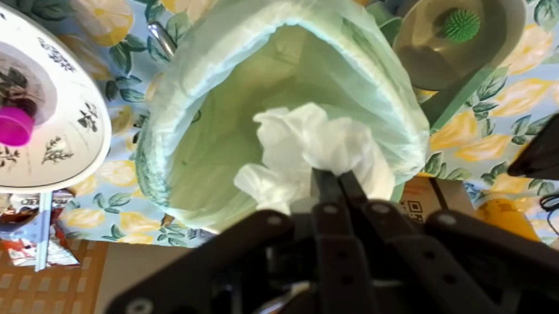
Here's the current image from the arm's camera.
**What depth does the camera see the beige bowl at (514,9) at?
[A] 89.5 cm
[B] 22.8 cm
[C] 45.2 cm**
[C] 45.2 cm

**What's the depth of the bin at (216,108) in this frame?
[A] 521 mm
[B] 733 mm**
[A] 521 mm

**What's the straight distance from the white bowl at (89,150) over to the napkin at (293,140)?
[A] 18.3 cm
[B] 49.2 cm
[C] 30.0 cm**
[B] 49.2 cm

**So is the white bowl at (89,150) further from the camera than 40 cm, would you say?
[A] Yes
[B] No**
[A] Yes

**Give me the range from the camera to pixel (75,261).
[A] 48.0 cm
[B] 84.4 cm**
[B] 84.4 cm

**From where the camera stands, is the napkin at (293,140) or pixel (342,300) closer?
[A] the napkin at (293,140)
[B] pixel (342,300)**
[B] pixel (342,300)

